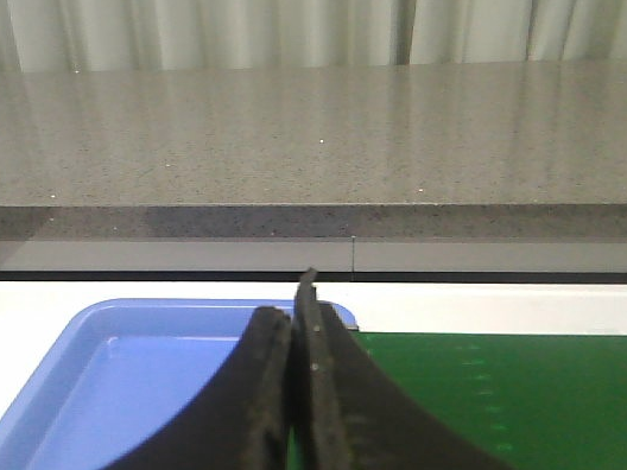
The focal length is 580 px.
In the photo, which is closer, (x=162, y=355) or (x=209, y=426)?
(x=209, y=426)

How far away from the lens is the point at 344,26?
1.07 meters

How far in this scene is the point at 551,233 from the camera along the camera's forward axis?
59.7 cm

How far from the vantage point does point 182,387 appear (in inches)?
19.37

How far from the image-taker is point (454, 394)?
0.39 meters

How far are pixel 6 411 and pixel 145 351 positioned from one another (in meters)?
0.13

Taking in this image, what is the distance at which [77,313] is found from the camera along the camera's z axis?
536 millimetres

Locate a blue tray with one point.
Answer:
(126, 355)

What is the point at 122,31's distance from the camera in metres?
1.09

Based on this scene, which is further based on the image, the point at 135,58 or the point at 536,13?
the point at 135,58

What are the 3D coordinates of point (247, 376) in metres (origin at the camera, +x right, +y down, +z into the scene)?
(-0.010, 0.021, 0.087)

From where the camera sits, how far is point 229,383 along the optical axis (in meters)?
0.09

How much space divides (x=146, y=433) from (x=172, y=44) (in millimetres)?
829

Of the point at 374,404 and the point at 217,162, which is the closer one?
the point at 374,404

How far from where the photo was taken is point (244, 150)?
73.0cm

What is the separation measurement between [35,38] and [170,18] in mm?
274

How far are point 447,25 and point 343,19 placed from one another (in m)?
0.19

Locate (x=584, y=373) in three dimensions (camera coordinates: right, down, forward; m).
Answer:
(0.182, 0.092, 0.406)
